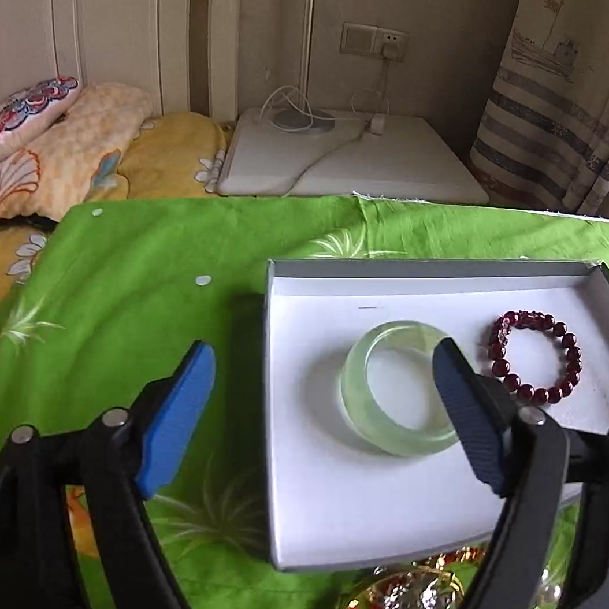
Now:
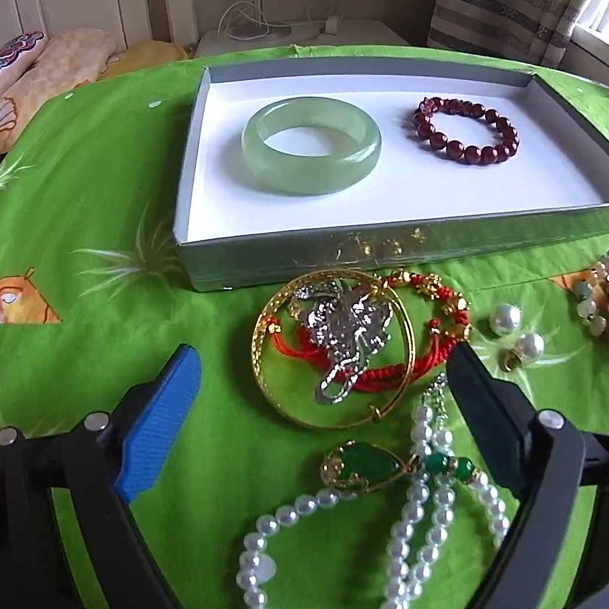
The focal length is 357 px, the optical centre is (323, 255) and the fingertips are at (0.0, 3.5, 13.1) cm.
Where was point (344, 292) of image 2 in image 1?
[418, 581]
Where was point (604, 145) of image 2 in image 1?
out of view
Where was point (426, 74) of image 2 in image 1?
[501, 275]
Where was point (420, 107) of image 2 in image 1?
[497, 332]
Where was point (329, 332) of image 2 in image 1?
out of view
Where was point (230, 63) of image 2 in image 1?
[300, 256]
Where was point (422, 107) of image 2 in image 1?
[499, 332]
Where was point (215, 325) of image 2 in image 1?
[298, 599]
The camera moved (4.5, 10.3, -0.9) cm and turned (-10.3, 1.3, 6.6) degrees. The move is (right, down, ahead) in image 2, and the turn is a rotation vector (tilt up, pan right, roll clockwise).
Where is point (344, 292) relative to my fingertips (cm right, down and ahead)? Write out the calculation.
Match in image 1: (418, 581)
Lens distortion: too large to triangulate
Estimated depth ≈ 13.7 cm
Right of the camera = (x - centre x) · depth / focal length = (344 - 323) · 13.7 / 357 = 0.8 cm
Down from the camera = (y - centre y) · depth / focal length = (292 - 255) · 13.7 / 357 = 1.4 cm
Offset = (right, down, depth) - fingertips = (0.8, 1.4, 13.7) - (0.0, 3.5, 13.1) = (0.8, -2.1, 0.6) cm
Between the fingers? maybe
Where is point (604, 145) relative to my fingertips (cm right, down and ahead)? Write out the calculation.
Match in image 1: out of view, so can't triangulate
Estimated depth ≈ 20.2 cm
Right of the camera ≈ 21.7 cm
Down from the camera ≈ -8.5 cm
Offset = (right, down, depth) - fingertips = (21.7, -8.5, 20.2) - (0.0, 3.5, 13.1) = (21.7, -12.0, 7.1) cm
Between the fingers? no
